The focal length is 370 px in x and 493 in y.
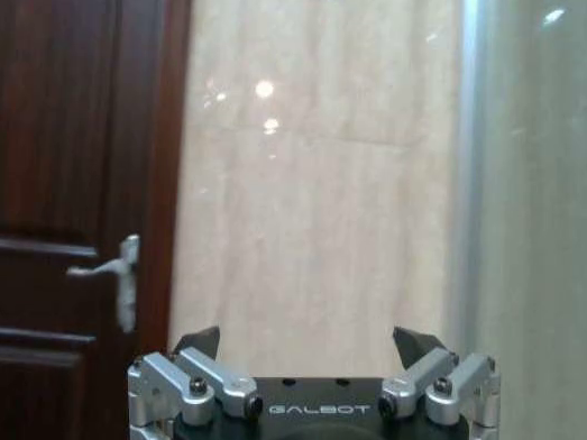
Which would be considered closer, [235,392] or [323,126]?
[235,392]

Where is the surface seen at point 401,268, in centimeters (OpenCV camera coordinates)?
(19.4, 6.6, 66.7)

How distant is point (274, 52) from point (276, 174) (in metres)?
0.172

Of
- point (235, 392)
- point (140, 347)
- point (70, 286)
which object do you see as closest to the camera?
point (235, 392)

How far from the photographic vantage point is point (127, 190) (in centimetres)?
74.7

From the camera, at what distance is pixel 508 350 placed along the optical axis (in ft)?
2.160

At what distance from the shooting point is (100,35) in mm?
760

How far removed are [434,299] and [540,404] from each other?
9.49 inches

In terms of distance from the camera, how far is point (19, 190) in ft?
2.450

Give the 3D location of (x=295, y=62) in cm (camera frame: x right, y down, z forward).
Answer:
(0.4, -21.9, 67.9)

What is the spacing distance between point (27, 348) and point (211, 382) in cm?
79.8

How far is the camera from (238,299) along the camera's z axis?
658mm

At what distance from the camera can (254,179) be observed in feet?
2.192

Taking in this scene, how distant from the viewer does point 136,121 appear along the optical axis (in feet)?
2.465

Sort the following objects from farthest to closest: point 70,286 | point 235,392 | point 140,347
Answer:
point 70,286 > point 140,347 > point 235,392

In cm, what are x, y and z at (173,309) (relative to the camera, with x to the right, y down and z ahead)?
(-21.3, 11.8, 64.9)

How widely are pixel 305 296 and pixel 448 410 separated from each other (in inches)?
20.94

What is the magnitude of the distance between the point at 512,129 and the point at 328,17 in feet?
1.198

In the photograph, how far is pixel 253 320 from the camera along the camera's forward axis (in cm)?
65.7

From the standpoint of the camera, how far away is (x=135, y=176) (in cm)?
74.8

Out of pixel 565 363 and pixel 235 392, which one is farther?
pixel 565 363

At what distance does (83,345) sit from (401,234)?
0.648 m
